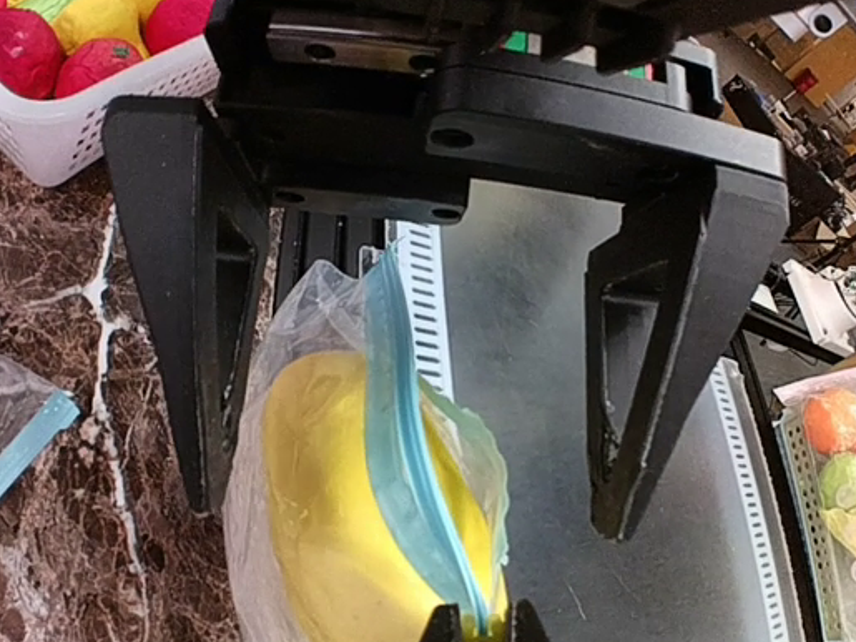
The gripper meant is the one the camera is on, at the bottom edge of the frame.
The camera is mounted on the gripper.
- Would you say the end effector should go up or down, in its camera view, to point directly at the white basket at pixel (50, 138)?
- In the picture, up.
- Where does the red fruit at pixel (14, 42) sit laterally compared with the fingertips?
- Something like 276 millimetres to the left.
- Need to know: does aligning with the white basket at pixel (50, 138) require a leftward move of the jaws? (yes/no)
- Yes.
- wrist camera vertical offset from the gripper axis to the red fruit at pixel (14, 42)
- 145 millimetres up in the tool frame.
